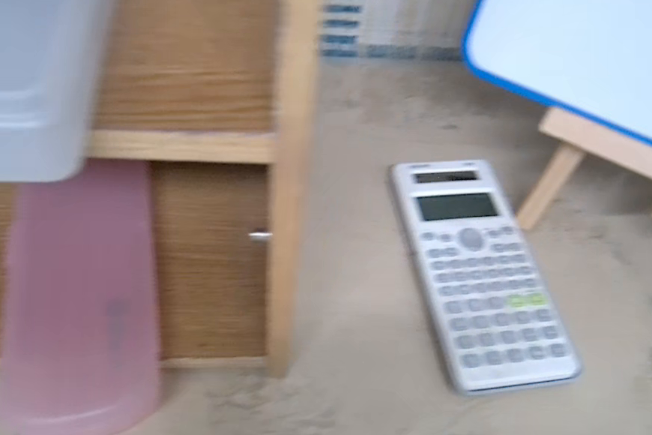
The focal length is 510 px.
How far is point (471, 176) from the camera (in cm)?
38.3
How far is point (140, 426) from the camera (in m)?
0.281
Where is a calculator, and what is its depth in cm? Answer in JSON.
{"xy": [505, 344], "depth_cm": 31.1}
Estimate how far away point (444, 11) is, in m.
0.479
